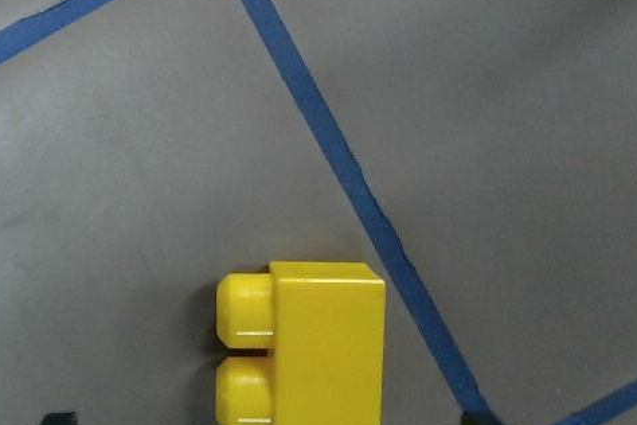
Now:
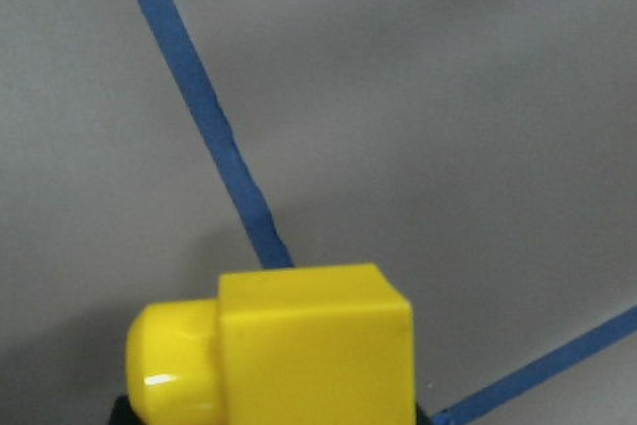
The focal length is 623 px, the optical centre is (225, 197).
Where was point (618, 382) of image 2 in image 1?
out of view
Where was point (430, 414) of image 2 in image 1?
[560, 418]
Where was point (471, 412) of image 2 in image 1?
[600, 415]
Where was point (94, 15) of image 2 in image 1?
[244, 83]
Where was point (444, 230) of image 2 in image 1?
[560, 246]
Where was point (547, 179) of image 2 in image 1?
out of view
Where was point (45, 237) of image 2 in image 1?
[211, 265]
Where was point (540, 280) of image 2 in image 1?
out of view
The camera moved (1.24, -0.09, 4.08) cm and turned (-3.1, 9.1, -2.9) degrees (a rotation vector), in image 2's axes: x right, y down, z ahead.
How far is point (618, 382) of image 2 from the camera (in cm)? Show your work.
Match in image 1: out of view, so can't triangulate
Depth by eye: about 24.3 cm
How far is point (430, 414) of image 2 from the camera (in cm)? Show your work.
Match in image 1: (560, 418)
Lens distortion: small
With the camera's turn undone = (560, 418) rotated by (3.1, -9.1, 2.9) degrees = (428, 380)
Parallax in y = 380 - 414 = -34 px
Pixels from centre = 380 - 197 = 183 px
Depth = (focal length * move down - pixels from centre * move ahead) / parallax = (623 * (-0.09) - 183 * 4.08) / (-34) = (-56.07 - 746.64) / (-34) = -802.71 / (-34) = 23.6 cm
